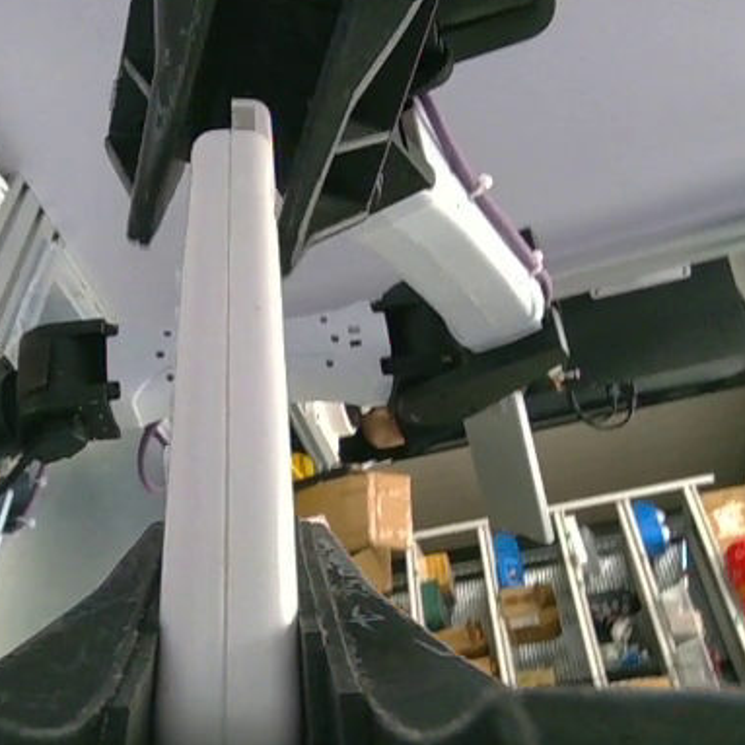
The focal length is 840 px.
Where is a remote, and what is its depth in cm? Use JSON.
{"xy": [226, 403], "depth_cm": 11.5}
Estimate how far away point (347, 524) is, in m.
3.616
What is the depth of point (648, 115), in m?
0.764
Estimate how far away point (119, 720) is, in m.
0.074
